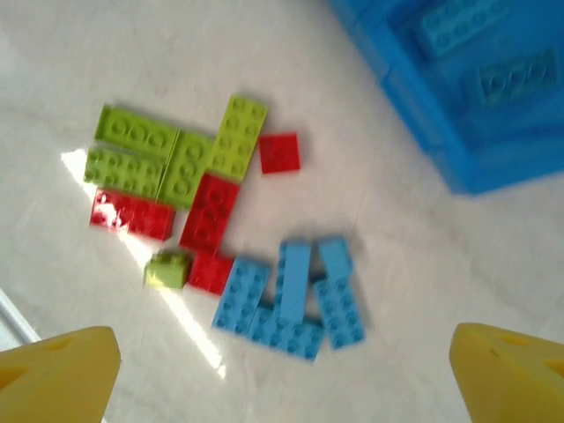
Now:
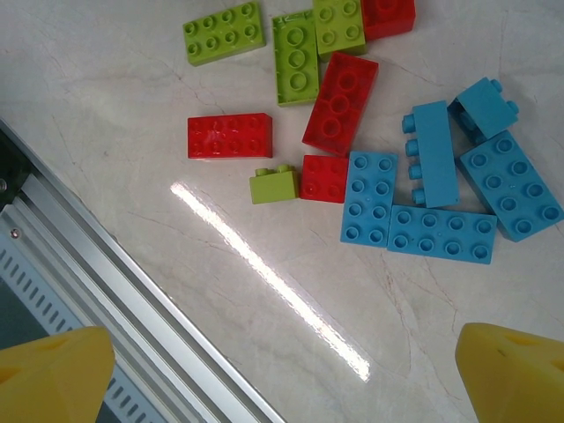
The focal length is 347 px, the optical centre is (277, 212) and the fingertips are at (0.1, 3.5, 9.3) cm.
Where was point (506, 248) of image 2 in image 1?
[326, 352]
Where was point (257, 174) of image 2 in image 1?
[153, 259]
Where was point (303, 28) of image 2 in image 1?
[201, 147]
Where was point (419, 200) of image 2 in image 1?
[276, 310]
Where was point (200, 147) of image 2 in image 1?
[103, 217]
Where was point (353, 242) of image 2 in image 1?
[221, 329]
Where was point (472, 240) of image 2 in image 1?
[306, 344]
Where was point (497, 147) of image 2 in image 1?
[336, 286]
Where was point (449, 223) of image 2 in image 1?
[294, 330]
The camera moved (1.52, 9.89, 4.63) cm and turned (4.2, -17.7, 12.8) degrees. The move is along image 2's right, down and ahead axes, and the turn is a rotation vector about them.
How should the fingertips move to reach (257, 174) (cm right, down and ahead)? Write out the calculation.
Same point in image 1: (153, 259)
Lens distortion: small
With the camera's turn undone = (153, 259) rotated by (-4.2, 17.7, -12.8) degrees = (279, 296)
Disparity in y = 296 - 174 = 122 px
Pixels from centre = 296 - 212 = 84 px
Depth = (focal length * move down - pixels from centre * move ahead) / disparity = (347 * 9.89 - 84 * 4.63) / 122 = (3431.83 - 388.92) / 122 = 3042.91 / 122 = 24.9 cm
Right of the camera = (x - centre x) * depth / focal length = (257 - 277) * 24.9 / 347 = -1.4 cm
Down from the camera = (y - centre y) * depth / focal length = (174 - 212) * 24.9 / 347 = -2.7 cm
From the fingertips = (right, down, depth) - fingertips = (-1.4, -2.7, 24.9) - (0.1, 3.5, 9.3) = (-1.5, -6.2, 15.6) cm
Would closing now pinch that exact spot? no
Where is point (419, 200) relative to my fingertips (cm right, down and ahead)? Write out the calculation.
Same point in image 1: (276, 310)
Lens distortion: small
With the camera's turn undone = (276, 310) rotated by (-4.2, 17.7, -12.8) degrees = (414, 330)
Disparity in y = 330 - 200 = 130 px
Pixels from centre = 330 - 212 = 118 px
Depth = (focal length * move down - pixels from centre * move ahead) / disparity = (347 * 9.89 - 118 * 4.63) / 130 = (3431.83 - 546.34) / 130 = 2885.49 / 130 = 22.2 cm
Right of the camera = (x - centre x) * depth / focal length = (419 - 277) * 22.2 / 347 = 9.1 cm
Down from the camera = (y - centre y) * depth / focal length = (200 - 212) * 22.2 / 347 = -0.8 cm
From the fingertips = (right, down, depth) - fingertips = (9.1, -0.8, 22.2) - (0.1, 3.5, 9.3) = (9.0, -4.3, 12.9) cm
Would closing now pinch that exact spot? no
